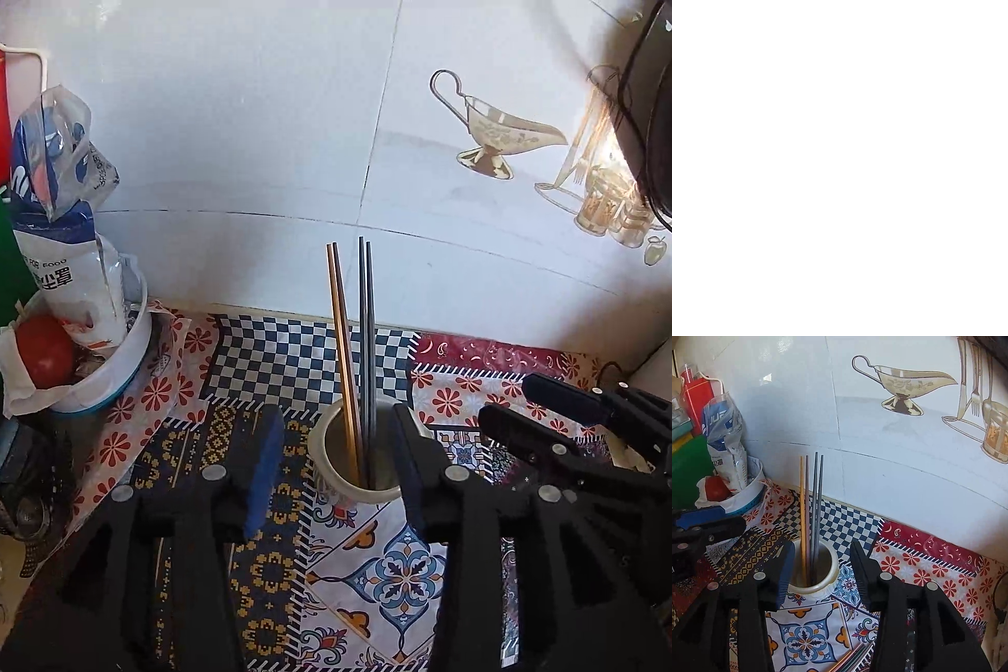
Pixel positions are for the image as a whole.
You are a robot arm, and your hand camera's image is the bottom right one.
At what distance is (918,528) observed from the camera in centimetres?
29.2

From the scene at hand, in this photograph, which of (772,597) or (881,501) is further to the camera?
(881,501)

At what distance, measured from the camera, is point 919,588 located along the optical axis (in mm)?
71

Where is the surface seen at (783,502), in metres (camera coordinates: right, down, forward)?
(-0.159, -0.004, 0.433)

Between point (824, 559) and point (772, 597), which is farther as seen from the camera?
point (824, 559)

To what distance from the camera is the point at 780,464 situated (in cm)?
37.7

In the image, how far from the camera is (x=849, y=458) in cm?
27.1

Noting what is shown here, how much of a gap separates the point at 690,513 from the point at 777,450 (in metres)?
0.280

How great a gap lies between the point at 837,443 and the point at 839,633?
32.7 cm

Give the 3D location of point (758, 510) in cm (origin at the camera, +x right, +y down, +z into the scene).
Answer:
(-19.9, 1.7, 35.5)

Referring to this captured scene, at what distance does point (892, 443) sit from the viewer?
21.2cm

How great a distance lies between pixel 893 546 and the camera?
31.1cm

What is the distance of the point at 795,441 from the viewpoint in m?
0.301

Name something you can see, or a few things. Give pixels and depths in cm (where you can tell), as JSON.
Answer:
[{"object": "cream ceramic holder", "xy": [826, 586], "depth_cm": 19.1}, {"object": "green box", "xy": [678, 476]}]

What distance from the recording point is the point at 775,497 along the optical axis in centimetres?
44.1

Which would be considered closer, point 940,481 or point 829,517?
point 940,481

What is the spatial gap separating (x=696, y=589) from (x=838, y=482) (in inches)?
17.68

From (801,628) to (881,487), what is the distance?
0.950ft
